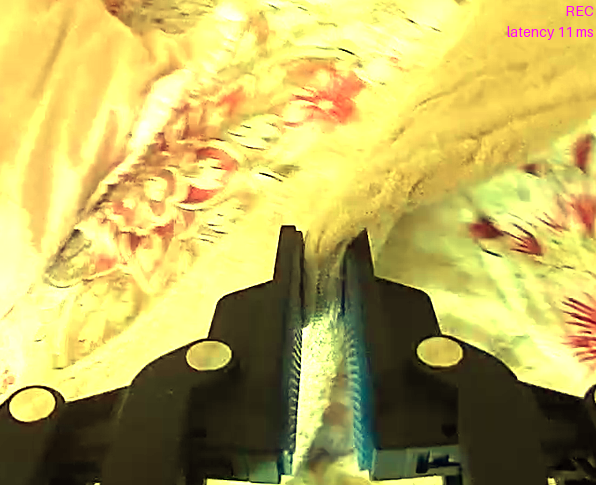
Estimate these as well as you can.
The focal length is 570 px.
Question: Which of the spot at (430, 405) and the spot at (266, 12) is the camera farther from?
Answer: The farther one is the spot at (266, 12).

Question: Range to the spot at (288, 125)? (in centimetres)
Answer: About 19.0 cm.

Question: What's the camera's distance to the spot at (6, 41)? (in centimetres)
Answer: Maybe 22.2 cm.

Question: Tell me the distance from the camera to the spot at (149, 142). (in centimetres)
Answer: About 24.5 cm.

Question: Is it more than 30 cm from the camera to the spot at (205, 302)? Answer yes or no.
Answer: no

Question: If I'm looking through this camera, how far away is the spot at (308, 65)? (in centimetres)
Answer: Roughly 19.6 cm from the viewpoint.

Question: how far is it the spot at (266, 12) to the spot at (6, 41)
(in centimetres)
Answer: I get 12.0 cm.

